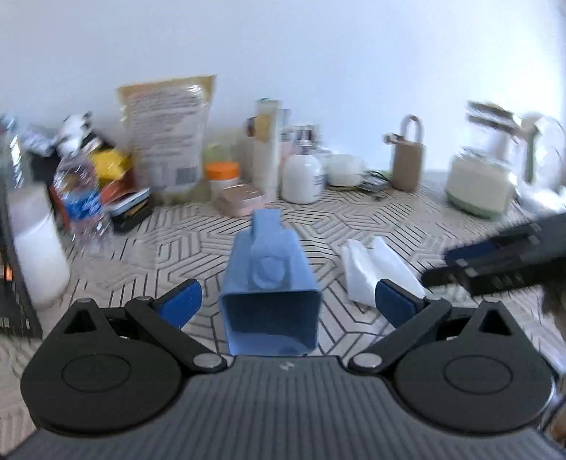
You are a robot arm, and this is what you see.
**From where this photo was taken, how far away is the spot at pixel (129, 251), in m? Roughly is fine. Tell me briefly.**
The z-distance from the camera to the spot at pixel (129, 251) is 0.33 m.

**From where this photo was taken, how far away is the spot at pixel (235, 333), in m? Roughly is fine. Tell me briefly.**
The z-distance from the camera to the spot at pixel (235, 333) is 0.19 m.

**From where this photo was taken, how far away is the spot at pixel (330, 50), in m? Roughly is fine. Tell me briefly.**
The z-distance from the camera to the spot at pixel (330, 50) is 0.53 m.

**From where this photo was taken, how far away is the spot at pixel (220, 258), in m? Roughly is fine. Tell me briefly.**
The z-distance from the camera to the spot at pixel (220, 258) is 0.33 m.

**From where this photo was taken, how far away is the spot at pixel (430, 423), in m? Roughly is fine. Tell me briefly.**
The z-distance from the camera to the spot at pixel (430, 423) is 0.04 m.

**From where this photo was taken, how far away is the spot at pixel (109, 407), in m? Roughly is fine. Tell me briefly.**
The z-distance from the camera to the spot at pixel (109, 407) is 0.04 m.

